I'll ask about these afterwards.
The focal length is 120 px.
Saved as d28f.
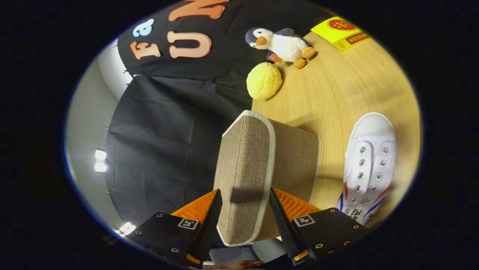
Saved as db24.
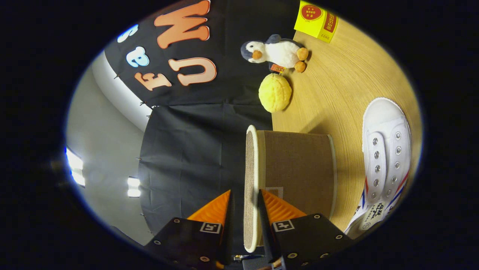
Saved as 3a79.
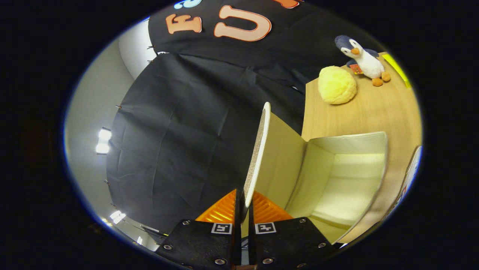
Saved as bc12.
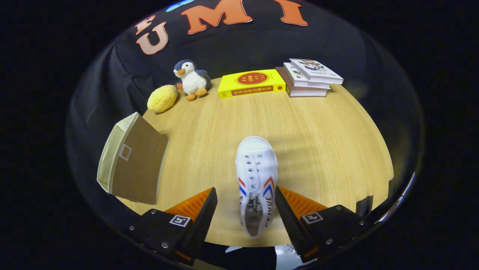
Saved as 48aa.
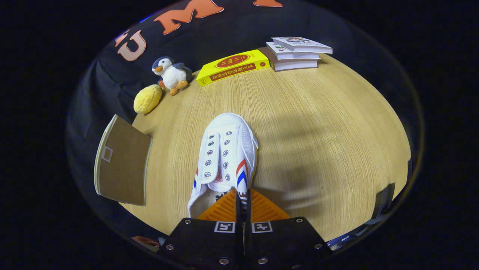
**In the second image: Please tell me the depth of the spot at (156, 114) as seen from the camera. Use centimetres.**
roughly 113.7 cm

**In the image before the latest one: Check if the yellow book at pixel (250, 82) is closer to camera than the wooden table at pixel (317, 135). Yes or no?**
no

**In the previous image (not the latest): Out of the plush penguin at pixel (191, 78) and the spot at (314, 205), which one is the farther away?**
the plush penguin at pixel (191, 78)

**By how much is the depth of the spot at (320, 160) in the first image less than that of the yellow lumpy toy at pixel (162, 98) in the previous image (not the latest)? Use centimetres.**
23.9 cm

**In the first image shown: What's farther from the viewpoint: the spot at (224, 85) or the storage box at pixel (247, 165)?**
the spot at (224, 85)

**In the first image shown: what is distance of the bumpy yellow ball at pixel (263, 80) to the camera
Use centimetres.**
roughly 41.7 cm

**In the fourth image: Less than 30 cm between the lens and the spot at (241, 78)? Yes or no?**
no

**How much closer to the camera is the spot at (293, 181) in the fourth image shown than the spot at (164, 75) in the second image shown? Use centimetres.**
45.2 cm

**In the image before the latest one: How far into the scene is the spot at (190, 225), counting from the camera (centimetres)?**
roughly 6.3 cm

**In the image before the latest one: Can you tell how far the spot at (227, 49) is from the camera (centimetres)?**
roughly 51.0 cm

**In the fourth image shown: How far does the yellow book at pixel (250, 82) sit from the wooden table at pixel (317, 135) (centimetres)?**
roughly 33.5 cm

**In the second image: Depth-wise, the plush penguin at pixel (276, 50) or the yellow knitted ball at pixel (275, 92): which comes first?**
the plush penguin

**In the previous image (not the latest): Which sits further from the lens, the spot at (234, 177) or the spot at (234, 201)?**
the spot at (234, 177)

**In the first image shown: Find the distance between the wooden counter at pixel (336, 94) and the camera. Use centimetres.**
roughly 19.6 cm

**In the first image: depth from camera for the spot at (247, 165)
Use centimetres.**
roughly 14.6 cm

